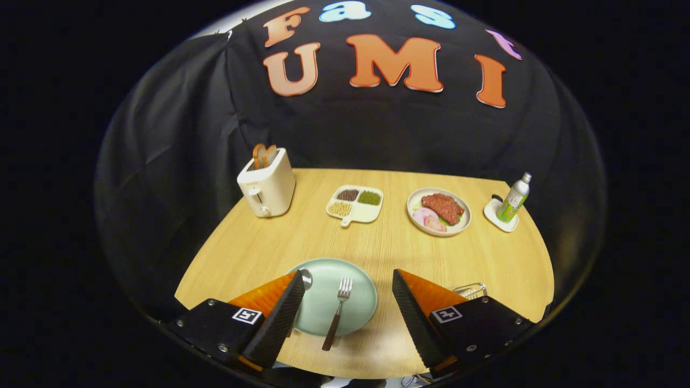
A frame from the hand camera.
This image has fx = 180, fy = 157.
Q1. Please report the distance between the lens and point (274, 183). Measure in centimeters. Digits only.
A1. 46.7

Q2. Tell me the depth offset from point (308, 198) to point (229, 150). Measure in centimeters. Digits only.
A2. 13.7

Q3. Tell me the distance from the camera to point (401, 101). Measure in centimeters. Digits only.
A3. 52.7

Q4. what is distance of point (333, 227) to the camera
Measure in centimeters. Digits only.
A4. 49.0

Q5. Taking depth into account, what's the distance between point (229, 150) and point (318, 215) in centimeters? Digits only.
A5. 69.5

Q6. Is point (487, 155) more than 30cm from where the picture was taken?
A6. yes

